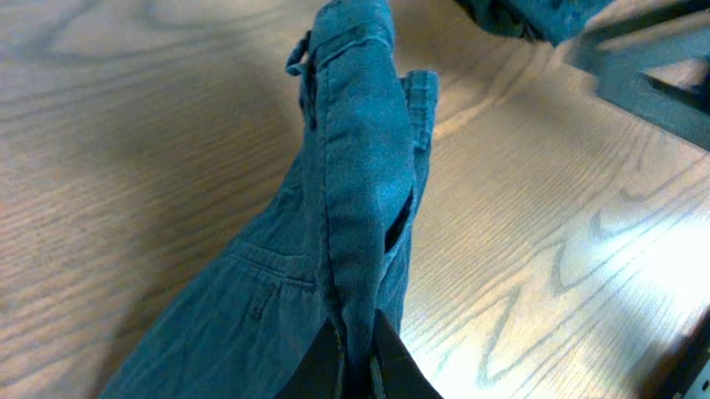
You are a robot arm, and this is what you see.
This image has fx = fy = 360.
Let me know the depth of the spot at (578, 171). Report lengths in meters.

about 0.454 m

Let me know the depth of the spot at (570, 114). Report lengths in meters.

about 0.468 m

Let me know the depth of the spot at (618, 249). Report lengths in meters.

about 0.449 m

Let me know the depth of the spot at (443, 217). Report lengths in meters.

about 0.383 m

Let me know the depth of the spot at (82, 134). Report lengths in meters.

about 0.298 m

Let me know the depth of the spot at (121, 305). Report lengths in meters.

about 0.283 m

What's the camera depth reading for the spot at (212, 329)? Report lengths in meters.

about 0.260 m

